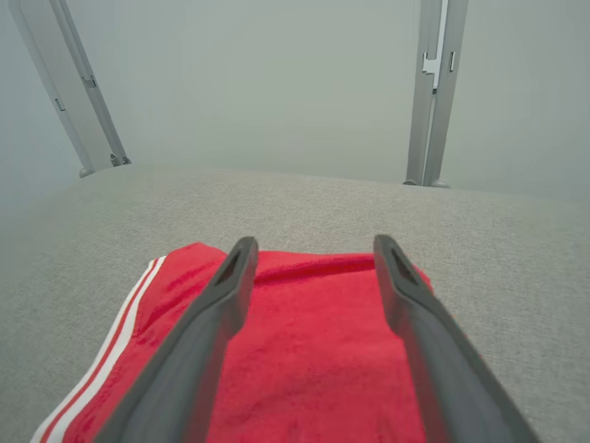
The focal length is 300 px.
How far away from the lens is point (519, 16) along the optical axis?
1.570 ft

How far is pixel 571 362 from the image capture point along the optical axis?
0.593 ft

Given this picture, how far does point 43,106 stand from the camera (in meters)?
0.861

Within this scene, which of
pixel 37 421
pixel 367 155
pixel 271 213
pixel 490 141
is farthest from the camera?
pixel 367 155

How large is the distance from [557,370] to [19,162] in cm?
113.6

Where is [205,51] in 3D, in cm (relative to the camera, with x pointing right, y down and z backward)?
(-21.8, -41.4, -74.3)

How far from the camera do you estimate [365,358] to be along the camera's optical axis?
16.5 cm

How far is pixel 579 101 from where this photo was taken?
0.500 metres

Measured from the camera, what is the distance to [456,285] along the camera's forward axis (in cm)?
24.2

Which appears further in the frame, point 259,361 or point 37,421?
point 37,421

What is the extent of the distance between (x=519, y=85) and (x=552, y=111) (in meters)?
0.076

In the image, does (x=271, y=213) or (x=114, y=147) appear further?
(x=114, y=147)

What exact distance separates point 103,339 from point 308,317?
17.6 cm

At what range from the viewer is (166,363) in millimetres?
63

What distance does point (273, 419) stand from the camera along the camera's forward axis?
16.0cm

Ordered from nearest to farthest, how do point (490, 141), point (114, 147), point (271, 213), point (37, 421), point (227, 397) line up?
point (227, 397)
point (37, 421)
point (271, 213)
point (490, 141)
point (114, 147)

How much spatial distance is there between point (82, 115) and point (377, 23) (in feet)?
3.074

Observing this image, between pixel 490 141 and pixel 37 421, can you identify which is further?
pixel 490 141

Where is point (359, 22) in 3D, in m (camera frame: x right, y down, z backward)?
(0.126, -0.386, -0.579)

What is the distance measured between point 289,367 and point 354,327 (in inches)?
1.72

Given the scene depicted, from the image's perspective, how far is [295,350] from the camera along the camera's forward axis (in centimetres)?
17.4

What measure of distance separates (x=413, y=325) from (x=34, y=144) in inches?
43.69

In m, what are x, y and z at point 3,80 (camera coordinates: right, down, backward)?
(-0.753, -0.363, -0.764)
